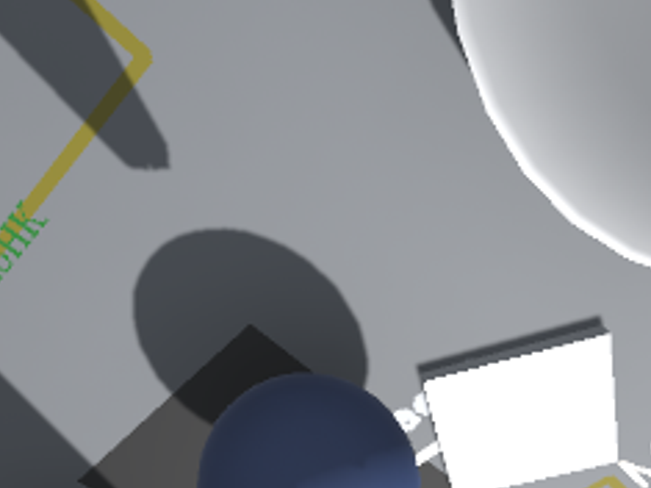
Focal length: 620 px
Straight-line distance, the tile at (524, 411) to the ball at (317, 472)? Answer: About 0.086 m
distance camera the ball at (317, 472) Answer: About 0.141 m
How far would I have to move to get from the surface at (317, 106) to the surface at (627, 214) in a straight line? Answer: About 0.077 m
